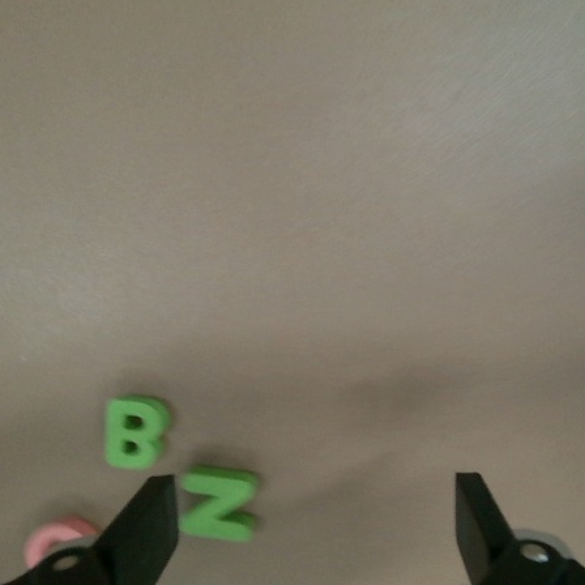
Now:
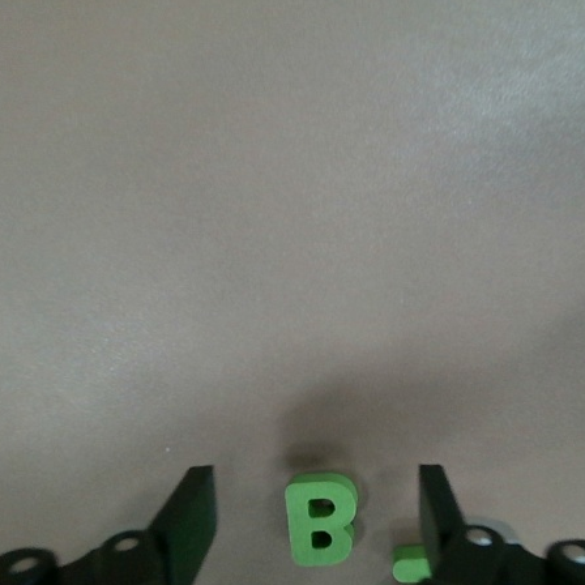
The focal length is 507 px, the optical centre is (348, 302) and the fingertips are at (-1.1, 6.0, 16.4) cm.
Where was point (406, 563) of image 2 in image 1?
[198, 477]
